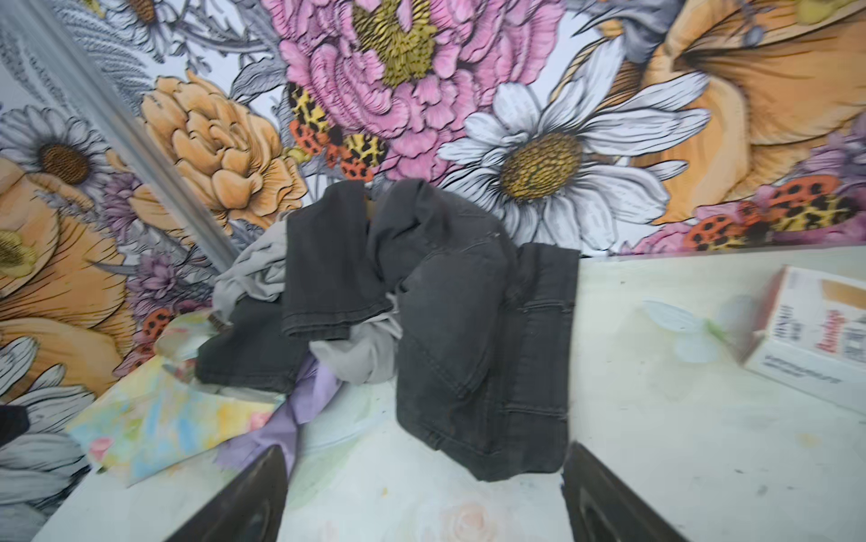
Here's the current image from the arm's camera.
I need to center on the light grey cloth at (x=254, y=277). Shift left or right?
Left
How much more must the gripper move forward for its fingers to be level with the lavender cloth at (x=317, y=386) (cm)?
20.1 cm
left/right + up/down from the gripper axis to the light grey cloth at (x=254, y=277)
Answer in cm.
Left: 21.6 cm; down: 7.9 cm
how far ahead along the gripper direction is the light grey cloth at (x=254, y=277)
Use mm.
294 mm
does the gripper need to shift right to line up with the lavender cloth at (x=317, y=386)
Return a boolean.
False
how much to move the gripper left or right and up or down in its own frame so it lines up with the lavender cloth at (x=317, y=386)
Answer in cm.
Left: 12.0 cm; down: 16.4 cm
